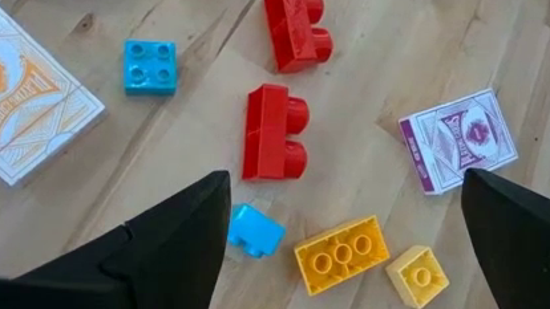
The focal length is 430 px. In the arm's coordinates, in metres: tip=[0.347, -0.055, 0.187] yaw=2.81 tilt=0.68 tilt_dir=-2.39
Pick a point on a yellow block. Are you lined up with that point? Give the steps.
Yellow block: pixel (339, 253)
Going straight down, the gripper lands at: (221, 205)
Offset right in the picture ≈ 0.082 m
Offset up in the picture ≈ -0.032 m
Picture right, in the arm's axes = (cos(yaw), sin(yaw)) = (cos(2.81), sin(2.81)) = (-0.946, 0.326)
Picture up, in the arm's axes = (-sin(yaw), cos(yaw)) = (-0.326, -0.946)
Move = offset right × picture right + offset up × picture up = 0.082 × (-0.946, 0.326) + (-0.032) × (-0.326, -0.946) = (-0.067, 0.057) m
New position = tip + move = (0.347, -0.055) + (-0.067, 0.057) = (0.280, 0.002) m
Length of the move = √((-0.067)² + 0.057²) = 0.088 m
Lined up (within 0.02 m)? 0.088 ≥ 0.02, so no
